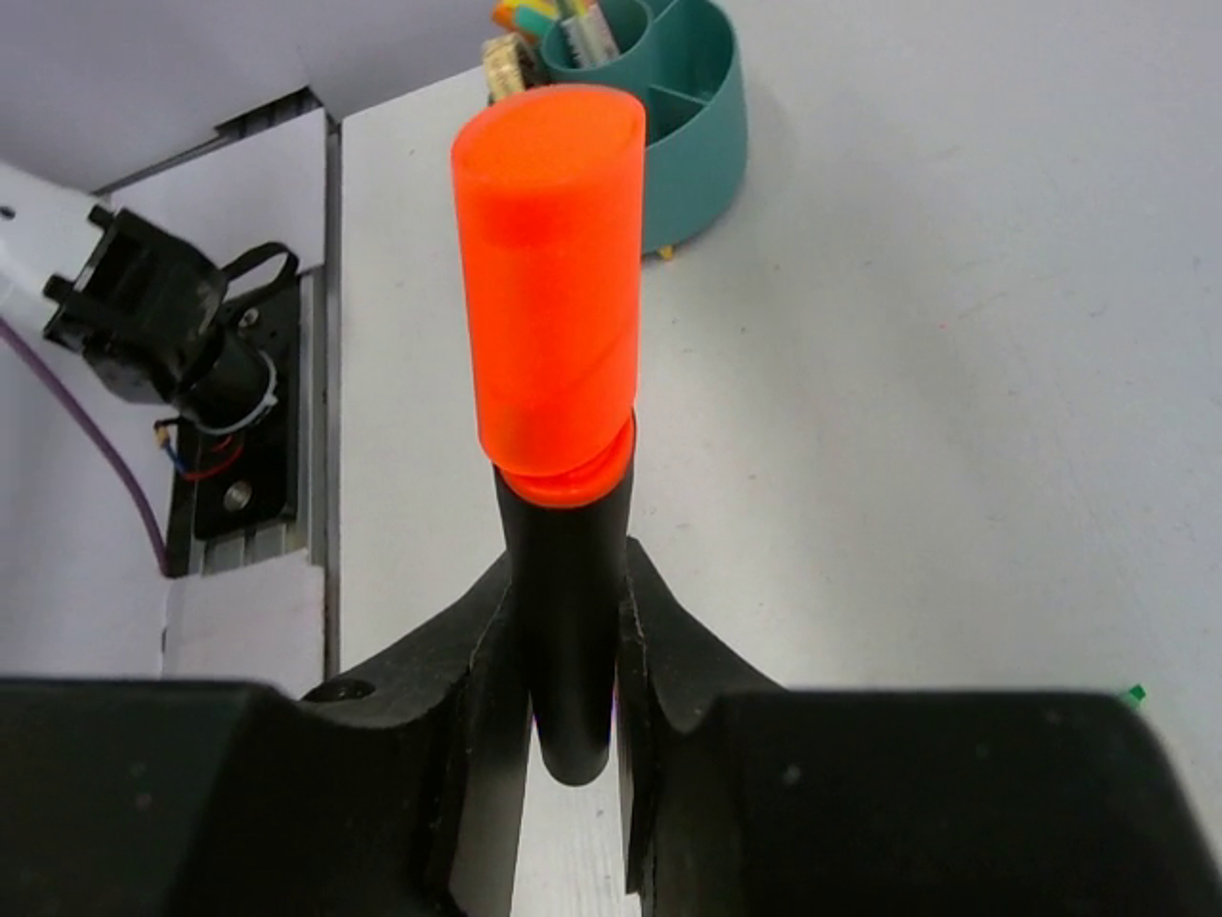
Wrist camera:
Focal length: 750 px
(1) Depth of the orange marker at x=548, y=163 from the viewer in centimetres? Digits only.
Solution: 5.8
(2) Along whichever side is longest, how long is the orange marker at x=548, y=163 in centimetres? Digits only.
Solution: 4.0
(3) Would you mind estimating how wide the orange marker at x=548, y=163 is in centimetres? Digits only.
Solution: 1.6
